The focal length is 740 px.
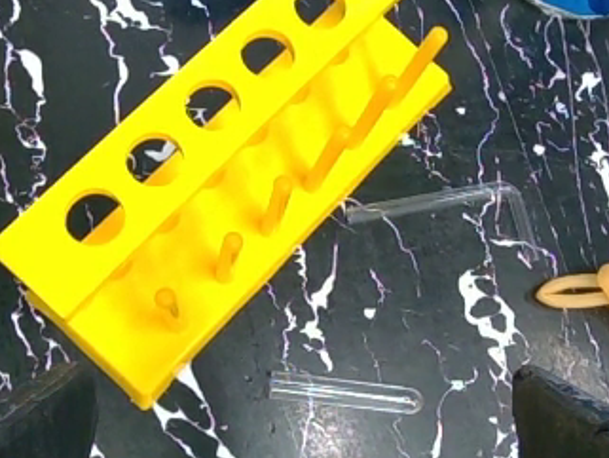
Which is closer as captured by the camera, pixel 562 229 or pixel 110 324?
pixel 110 324

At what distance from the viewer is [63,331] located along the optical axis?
349 mm

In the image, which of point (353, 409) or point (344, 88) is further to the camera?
point (344, 88)

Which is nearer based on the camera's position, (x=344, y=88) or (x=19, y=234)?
(x=19, y=234)

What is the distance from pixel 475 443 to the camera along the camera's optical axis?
365 mm

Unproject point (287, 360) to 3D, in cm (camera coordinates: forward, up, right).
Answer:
(36.2, -6.5, -0.8)

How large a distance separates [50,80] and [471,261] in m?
0.236

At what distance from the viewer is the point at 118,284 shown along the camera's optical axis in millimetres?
346

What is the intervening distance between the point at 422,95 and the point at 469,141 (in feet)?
0.125

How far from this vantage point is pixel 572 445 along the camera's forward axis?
0.112 meters

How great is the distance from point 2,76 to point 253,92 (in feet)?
0.509

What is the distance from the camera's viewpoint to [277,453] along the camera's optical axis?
34.9 cm

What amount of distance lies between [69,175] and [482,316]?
8.63 inches

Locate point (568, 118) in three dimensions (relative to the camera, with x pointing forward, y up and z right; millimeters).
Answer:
(423, 62, 150)

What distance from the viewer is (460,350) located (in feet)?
1.237

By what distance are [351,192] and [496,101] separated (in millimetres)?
101

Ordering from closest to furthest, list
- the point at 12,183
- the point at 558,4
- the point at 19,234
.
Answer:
the point at 19,234
the point at 12,183
the point at 558,4

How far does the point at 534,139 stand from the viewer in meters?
0.416

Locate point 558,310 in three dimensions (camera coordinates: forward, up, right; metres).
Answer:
(0.391, -0.044, 0.136)

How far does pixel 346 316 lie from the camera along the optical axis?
1.221ft

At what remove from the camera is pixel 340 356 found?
36.6cm

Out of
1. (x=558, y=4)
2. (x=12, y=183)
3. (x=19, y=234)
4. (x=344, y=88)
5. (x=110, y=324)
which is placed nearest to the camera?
(x=19, y=234)

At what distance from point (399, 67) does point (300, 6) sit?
0.216ft
